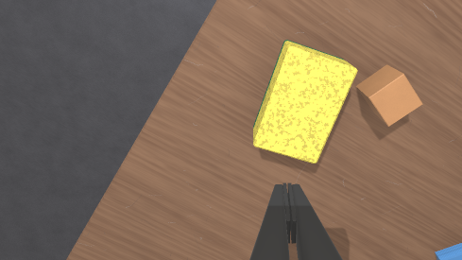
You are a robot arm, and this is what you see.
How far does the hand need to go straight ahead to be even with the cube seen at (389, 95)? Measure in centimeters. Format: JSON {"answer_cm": 12.3}
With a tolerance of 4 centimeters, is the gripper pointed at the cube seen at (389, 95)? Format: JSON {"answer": false}
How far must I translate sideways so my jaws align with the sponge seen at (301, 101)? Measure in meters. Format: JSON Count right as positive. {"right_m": 0.021}
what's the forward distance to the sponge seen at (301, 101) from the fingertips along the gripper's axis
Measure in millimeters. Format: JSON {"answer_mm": 115}
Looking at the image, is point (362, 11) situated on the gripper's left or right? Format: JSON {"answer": "right"}
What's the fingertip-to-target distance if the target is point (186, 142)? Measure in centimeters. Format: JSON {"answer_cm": 18.1}
